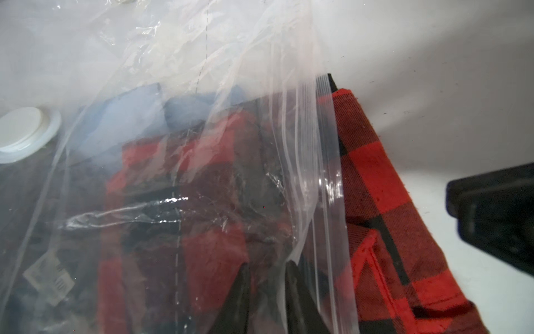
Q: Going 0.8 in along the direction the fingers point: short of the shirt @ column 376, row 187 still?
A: Yes
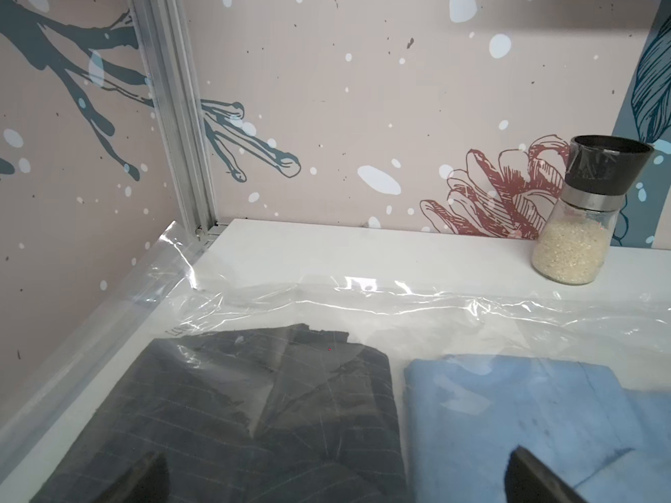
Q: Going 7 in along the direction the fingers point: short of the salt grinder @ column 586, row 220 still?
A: Yes
